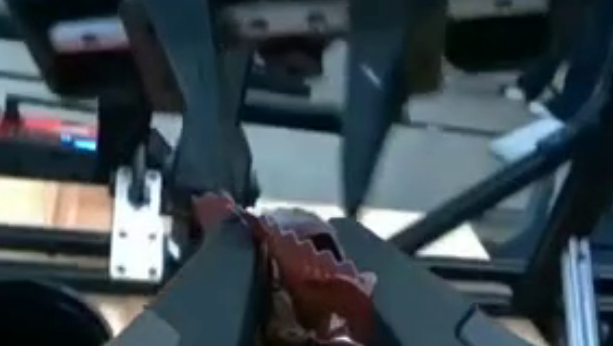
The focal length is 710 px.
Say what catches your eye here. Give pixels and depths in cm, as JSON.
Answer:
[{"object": "reddish-brown bar", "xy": [309, 314], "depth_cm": 9.4}]

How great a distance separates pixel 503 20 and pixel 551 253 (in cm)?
55.4

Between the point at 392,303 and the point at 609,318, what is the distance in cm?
80.1

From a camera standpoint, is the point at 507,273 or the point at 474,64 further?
the point at 507,273

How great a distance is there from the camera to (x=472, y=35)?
24.6 centimetres

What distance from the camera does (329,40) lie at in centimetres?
24.4

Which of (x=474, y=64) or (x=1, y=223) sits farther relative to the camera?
(x=1, y=223)

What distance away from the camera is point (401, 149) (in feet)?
9.384

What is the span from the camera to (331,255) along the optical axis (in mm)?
96

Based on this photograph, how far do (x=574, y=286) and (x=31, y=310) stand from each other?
20.45 inches

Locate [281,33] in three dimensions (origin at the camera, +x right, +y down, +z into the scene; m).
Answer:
(-0.009, -0.047, 0.237)

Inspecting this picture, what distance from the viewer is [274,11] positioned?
0.235m

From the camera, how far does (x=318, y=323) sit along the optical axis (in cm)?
9.4

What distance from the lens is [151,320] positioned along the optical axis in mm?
72

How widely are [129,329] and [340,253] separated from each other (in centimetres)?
3.4

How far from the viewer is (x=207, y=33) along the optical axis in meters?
0.211

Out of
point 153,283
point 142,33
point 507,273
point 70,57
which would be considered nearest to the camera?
point 142,33

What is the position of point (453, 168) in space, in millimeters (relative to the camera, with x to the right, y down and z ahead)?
(556, -22, 2808)
